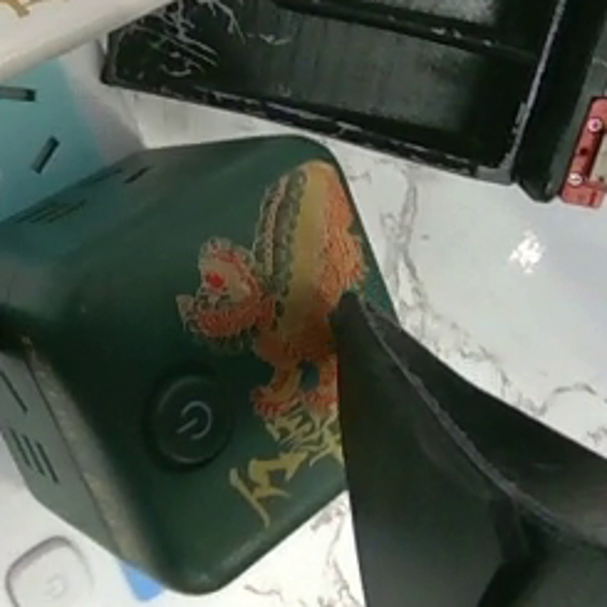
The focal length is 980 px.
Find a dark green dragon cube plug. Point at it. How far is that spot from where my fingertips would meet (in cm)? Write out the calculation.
Where the fingertips would meet: pixel (164, 328), depth ≈ 14.9 cm
Dark green dragon cube plug: pixel (164, 296), depth ≈ 13.7 cm
Ahead = object depth − fingertip depth = 13.7 − 14.9 = -1.2 cm
Right of the fingertips ≈ 0.0 cm
Down from the fingertips ≈ -0.6 cm
Distance = √(ahead² + right² + down²) = √((-1.2)² + 0.0² + (-0.6)²) = 1.3 cm
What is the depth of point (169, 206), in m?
0.141
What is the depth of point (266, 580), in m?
0.255
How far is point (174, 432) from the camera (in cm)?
13.7
